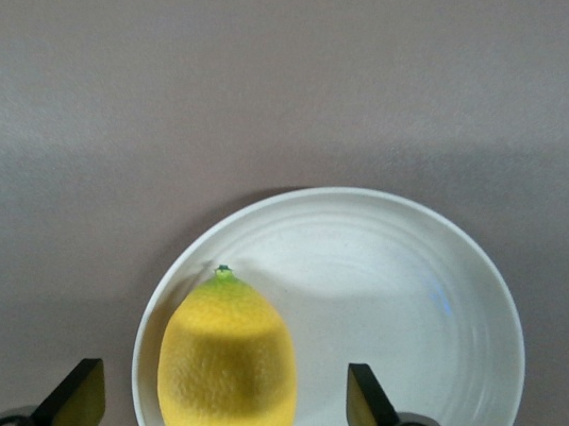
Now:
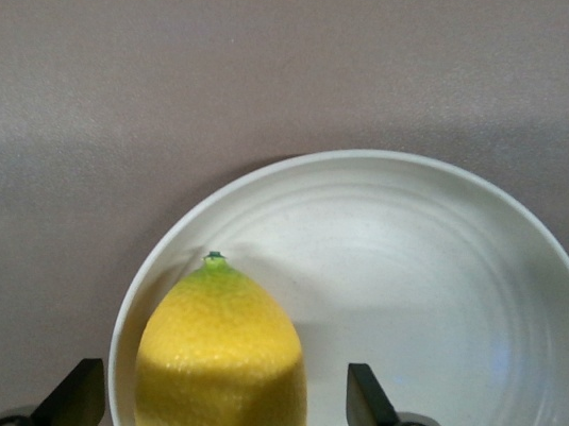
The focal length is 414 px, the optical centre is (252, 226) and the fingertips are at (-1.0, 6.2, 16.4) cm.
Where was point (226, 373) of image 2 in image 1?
[235, 362]
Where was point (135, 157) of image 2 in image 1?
[156, 185]
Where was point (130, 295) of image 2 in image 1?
[153, 300]
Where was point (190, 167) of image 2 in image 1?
[202, 195]
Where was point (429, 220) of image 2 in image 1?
[395, 242]
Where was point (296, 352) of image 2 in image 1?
[288, 347]
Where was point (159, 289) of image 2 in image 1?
[176, 295]
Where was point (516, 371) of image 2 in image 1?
[463, 365]
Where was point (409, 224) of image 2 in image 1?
[379, 245]
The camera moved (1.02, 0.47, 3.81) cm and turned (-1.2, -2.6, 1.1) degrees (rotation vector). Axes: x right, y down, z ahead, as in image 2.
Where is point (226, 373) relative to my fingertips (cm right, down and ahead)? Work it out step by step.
Same point in image 1: (235, 362)
Lens distortion: small
With the camera's turn undone = (235, 362) rotated by (1.2, 2.6, -1.1) degrees = (256, 352)
Disparity in x = 256 - 226 = 30 px
Pixels from centre = 256 - 252 = 4 px
Depth = (focal length * move right - pixels from centre * move ahead) / disparity = (414 * 1.02 - 4 * 3.81) / 30 = (422.28 - 15.24) / 30 = 407.04 / 30 = 13.6 cm
Right of the camera = (x - centre x) * depth / focal length = (226 - 252) * 13.6 / 414 = -0.9 cm
Down from the camera = (y - centre y) * depth / focal length = (373 - 226) * 13.6 / 414 = 4.8 cm
Offset = (right, down, depth) - fingertips = (-0.9, 4.8, 13.6) - (-1.0, 6.2, 16.4) = (0.1, -1.4, -2.8) cm
Between the fingers? maybe
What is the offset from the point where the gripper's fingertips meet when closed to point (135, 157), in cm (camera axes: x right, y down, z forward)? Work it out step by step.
Same point in image 1: (156, 185)
Lens distortion: small
With the camera's turn undone = (156, 185) rotated by (1.2, 2.6, -1.1) degrees = (175, 178)
Disparity in x = 175 - 135 = 40 px
Pixels from centre = 175 - 252 = -77 px
Depth = (focal length * move right - pixels from centre * move ahead) / disparity = (414 * 1.02 - (-77) * 3.81) / 40 = (422.28 - (-293.37)) / 40 = 715.65 / 40 = 17.9 cm
Right of the camera = (x - centre x) * depth / focal length = (135 - 252) * 17.9 / 414 = -5.1 cm
Down from the camera = (y - centre y) * depth / focal length = (157 - 226) * 17.9 / 414 = -3.0 cm
Offset = (right, down, depth) - fingertips = (-5.1, -3.0, 17.9) - (-1.0, 6.2, 16.4) = (-4.1, -9.2, 1.5) cm
Between the fingers? no
